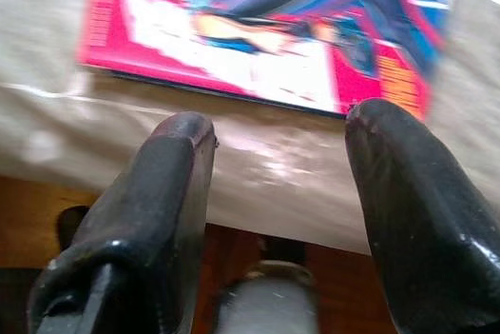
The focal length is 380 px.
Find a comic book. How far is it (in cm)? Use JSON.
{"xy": [324, 25], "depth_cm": 23.5}
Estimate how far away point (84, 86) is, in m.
0.252
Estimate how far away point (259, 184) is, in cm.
25.4
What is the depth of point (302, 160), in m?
0.249
